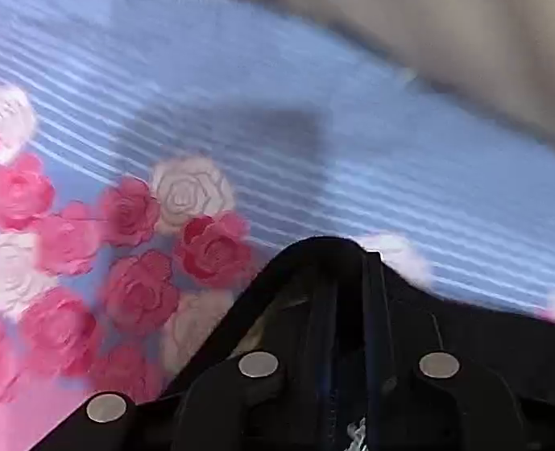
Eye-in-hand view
Which one is closer up, the spot at x=180, y=242 or the spot at x=331, y=64? Answer: spot at x=180, y=242
Tell me the distance from the viewpoint to the spot at x=55, y=240. [centimeters] Answer: 19.2
Please report the distance between the lens and the spot at x=89, y=273. [centimeters] Answer: 19.0
I'd like the distance from the camera to the spot at x=305, y=226. [centimeters] Answer: 20.6
